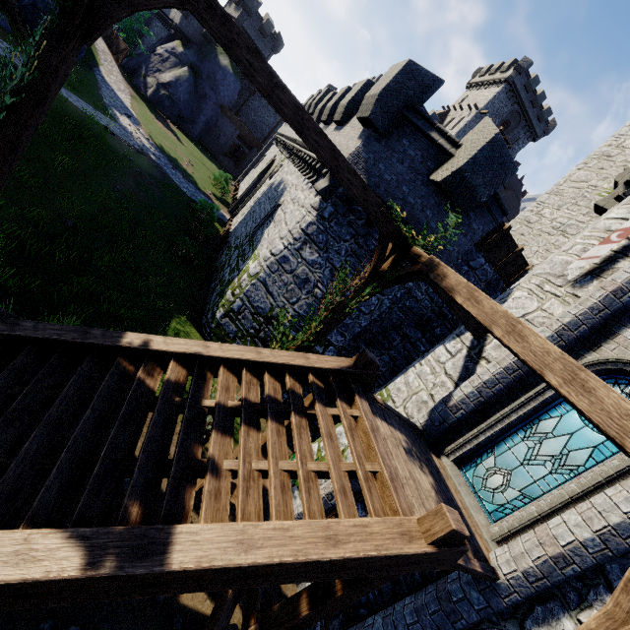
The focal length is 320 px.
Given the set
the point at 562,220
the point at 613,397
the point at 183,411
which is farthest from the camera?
the point at 562,220

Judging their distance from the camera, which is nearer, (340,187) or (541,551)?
(541,551)

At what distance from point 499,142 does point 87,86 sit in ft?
99.4

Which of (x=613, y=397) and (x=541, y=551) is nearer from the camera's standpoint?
(x=613, y=397)

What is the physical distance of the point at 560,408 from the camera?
632 centimetres

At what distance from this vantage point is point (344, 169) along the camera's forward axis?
557 cm

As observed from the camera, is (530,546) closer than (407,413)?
Yes

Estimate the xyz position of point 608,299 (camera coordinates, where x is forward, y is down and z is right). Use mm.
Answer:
(6184, -300, 5768)

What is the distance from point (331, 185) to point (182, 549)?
34.4 feet

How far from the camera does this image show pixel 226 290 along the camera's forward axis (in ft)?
44.0

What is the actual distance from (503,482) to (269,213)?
14001 millimetres

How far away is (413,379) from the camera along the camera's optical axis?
904 centimetres

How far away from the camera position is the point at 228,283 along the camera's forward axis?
13.8m

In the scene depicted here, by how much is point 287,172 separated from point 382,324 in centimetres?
1202

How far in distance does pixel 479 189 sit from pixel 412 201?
181 cm

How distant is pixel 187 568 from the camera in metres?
2.78

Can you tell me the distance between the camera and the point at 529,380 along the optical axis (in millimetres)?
6824

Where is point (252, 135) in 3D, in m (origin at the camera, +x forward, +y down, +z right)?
(44.12, -25.17, -8.76)

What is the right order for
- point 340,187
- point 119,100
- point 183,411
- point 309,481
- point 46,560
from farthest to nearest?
point 119,100 → point 340,187 → point 183,411 → point 309,481 → point 46,560

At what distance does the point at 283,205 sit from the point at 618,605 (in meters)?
15.2

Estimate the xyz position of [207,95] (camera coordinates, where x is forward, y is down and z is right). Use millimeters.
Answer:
(40469, -28138, -13848)

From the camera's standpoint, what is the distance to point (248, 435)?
436 cm

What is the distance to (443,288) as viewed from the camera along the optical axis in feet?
16.8
